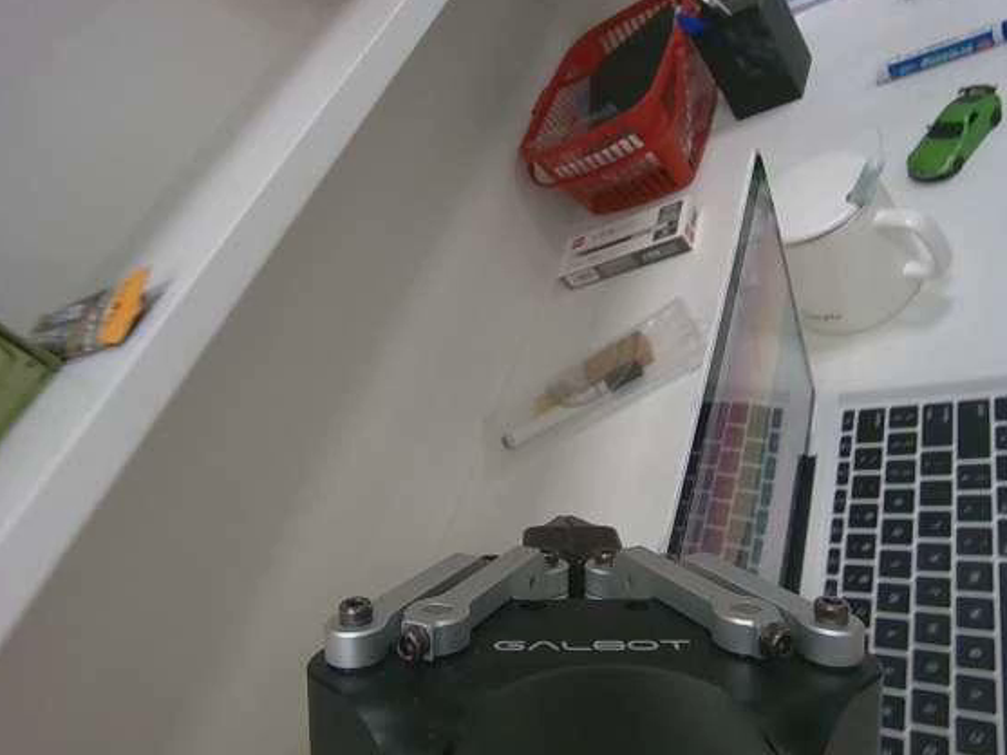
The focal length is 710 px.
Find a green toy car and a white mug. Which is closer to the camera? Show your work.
Green toy car: pixel (973, 112), depth ≈ 52.1 cm
White mug: pixel (861, 255), depth ≈ 44.9 cm
Depths: 44.9 < 52.1
Closer to the camera: white mug
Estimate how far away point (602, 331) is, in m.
0.68
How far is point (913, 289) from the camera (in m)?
0.47
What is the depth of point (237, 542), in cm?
49.6
